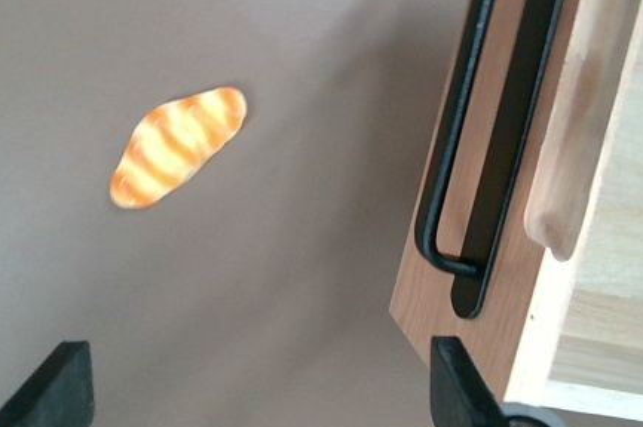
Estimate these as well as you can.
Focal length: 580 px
<question>The roll is staying where it is; to get the handle there, must it go farther from the camera or closer to it?</question>
<answer>Farther</answer>
<question>So in this shot, is the roll right or left of the handle?</question>
<answer>Left</answer>
<question>Estimate the width of the roll: is it above 30mm? Answer yes or no.</question>
<answer>Yes</answer>
